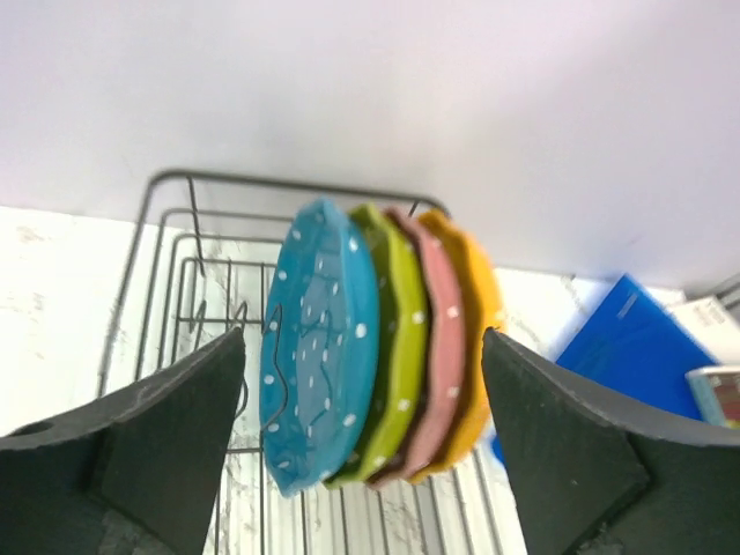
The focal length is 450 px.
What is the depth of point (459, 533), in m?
0.37
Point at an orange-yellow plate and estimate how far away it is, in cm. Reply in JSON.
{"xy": [481, 295], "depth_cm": 26.6}
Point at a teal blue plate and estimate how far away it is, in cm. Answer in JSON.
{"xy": [319, 341], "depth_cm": 28.4}
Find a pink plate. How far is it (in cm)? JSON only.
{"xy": [428, 430], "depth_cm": 25.5}
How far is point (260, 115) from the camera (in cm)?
34.8
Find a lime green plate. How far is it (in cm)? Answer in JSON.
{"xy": [405, 326], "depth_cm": 24.5}
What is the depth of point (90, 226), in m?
0.43
